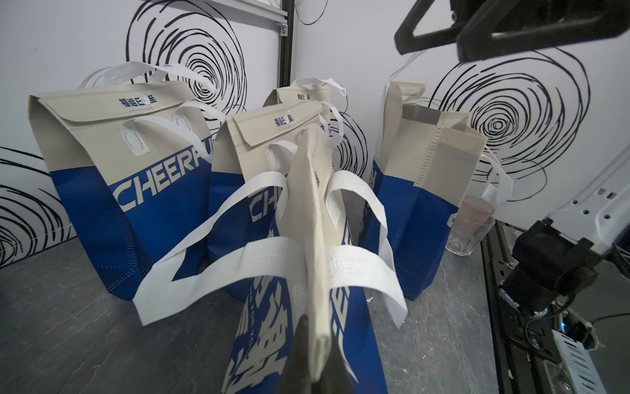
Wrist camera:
The along-axis distance from the fingertips to the bag @ <121, 138> works out to 186 millimeters.
The distance from the fingertips to the white strap @ <182, 132> is 315 millimeters.
To point right at the bag @ <121, 138>, the image-frame shift for the gripper is up.
For alignment with the bag @ <121, 138>, the direction of travel is left.
